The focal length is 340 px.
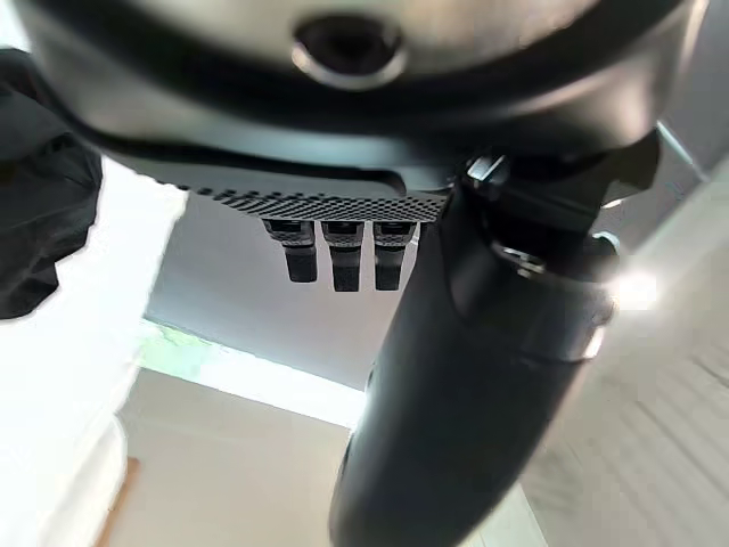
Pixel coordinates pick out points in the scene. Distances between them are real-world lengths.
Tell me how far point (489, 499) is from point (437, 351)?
0.035 m

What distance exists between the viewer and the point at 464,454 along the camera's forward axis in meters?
0.066

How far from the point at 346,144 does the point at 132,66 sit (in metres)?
0.029

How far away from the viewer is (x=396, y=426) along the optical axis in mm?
70

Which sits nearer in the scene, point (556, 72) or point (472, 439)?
point (556, 72)

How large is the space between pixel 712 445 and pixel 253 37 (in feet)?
6.327

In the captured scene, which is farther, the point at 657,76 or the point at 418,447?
the point at 418,447

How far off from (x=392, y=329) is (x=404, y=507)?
1.47 inches

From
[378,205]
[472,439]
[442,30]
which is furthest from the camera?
[378,205]

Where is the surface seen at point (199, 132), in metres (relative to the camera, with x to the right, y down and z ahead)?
(-0.027, -0.023, 0.052)

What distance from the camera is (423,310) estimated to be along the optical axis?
0.066 metres

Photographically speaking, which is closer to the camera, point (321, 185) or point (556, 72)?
point (556, 72)

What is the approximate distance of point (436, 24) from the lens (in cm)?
4.0

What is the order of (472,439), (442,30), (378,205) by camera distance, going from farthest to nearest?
1. (378,205)
2. (472,439)
3. (442,30)

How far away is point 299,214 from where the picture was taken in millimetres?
95

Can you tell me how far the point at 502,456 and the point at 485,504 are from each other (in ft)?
0.046

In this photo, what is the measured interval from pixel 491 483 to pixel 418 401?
0.89 inches

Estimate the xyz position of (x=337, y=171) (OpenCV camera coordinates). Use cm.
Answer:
(-0.8, -2.1, 6.2)

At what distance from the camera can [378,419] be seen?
0.073 meters

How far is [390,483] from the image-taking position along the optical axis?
73mm

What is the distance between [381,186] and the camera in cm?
6.9

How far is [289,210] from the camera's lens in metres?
0.090

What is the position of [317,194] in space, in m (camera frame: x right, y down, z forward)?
(-0.014, -0.020, 0.075)
